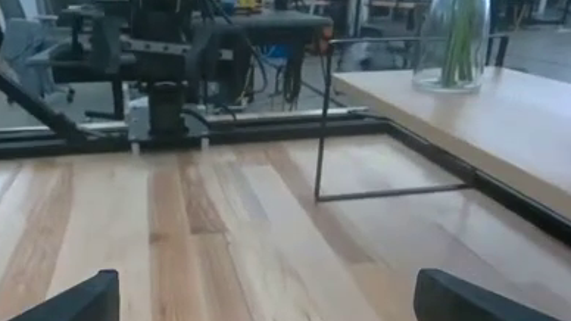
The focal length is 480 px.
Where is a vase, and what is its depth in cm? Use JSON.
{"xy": [455, 25], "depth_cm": 40.3}
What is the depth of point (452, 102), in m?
0.386
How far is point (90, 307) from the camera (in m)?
0.087
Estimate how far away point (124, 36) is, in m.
0.524
